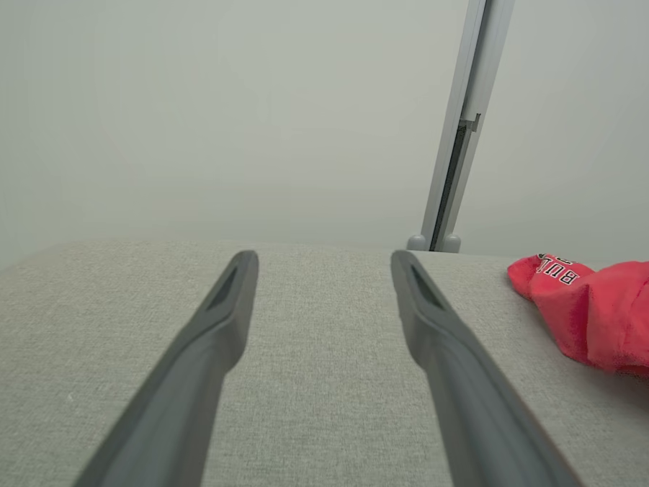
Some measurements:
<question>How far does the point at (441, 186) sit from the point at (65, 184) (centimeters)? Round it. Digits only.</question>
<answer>84</answer>
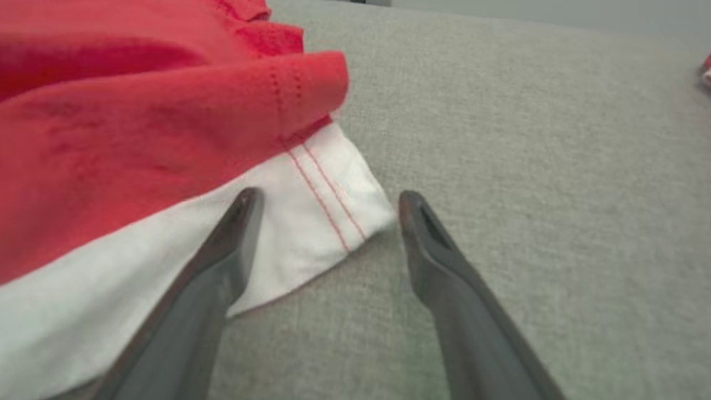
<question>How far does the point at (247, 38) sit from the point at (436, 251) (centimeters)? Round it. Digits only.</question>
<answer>13</answer>
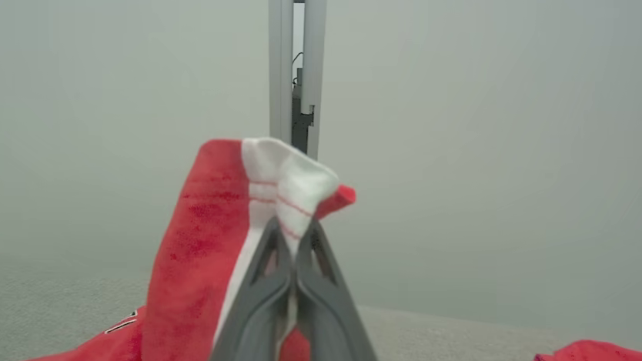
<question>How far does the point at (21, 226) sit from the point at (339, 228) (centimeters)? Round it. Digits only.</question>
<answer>71</answer>
